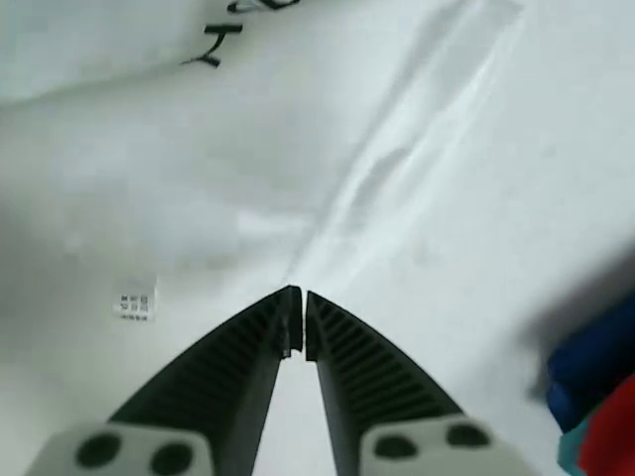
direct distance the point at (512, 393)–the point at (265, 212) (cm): 14.1
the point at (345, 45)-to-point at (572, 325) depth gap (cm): 3.2
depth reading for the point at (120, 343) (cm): 19.5
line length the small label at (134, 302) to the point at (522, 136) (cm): 17.5
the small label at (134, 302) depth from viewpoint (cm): 19.1
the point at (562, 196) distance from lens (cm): 18.7
